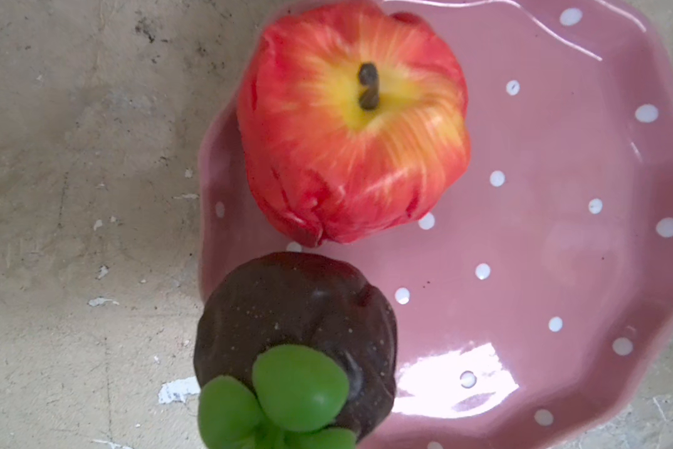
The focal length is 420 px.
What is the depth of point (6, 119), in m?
0.184
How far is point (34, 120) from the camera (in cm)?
18.4
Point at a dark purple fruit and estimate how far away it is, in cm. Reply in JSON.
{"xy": [297, 319], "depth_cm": 10.6}
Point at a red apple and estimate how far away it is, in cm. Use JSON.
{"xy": [353, 123], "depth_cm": 10.7}
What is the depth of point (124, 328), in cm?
19.2
